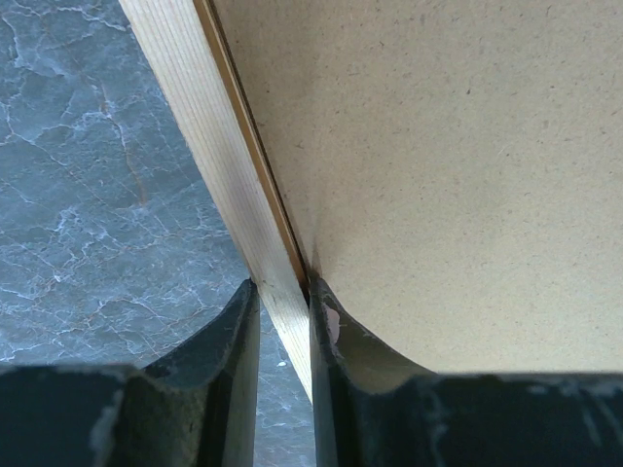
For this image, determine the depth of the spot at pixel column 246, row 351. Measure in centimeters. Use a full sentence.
The spot at pixel column 246, row 351 has a depth from the camera of 8.3 cm.

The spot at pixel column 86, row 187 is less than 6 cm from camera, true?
No.

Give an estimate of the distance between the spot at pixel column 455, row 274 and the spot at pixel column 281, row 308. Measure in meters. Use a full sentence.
distance from the spot at pixel column 455, row 274 to the spot at pixel column 281, row 308 is roughly 0.065 m

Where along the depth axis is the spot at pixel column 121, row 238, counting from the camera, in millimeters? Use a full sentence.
The depth of the spot at pixel column 121, row 238 is 151 mm.

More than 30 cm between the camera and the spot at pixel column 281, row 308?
No.

